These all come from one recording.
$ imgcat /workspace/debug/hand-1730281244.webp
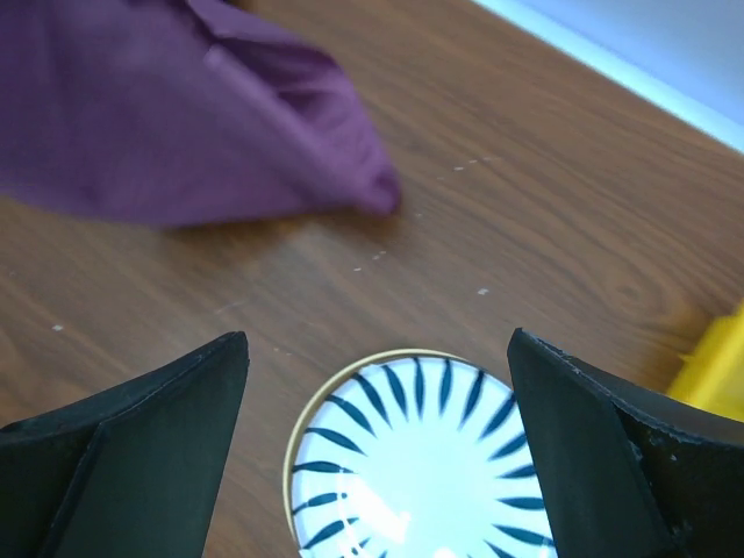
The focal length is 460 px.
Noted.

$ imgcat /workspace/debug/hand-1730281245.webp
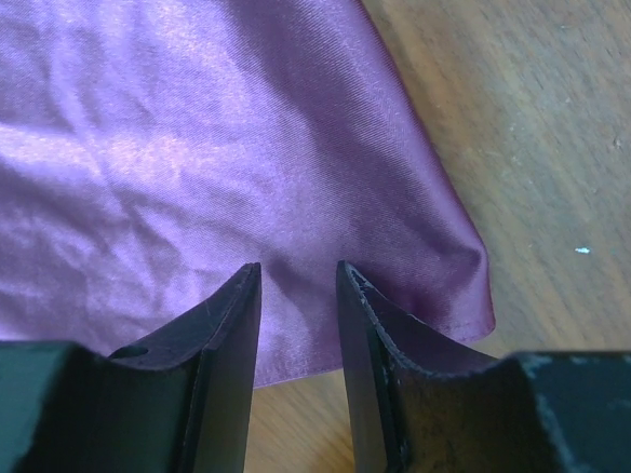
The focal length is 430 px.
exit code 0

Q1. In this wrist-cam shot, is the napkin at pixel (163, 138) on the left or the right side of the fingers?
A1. left

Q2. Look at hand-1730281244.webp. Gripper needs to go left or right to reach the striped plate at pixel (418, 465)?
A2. right

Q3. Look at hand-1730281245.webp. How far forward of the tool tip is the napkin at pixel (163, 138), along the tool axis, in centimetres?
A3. 3.8 centimetres

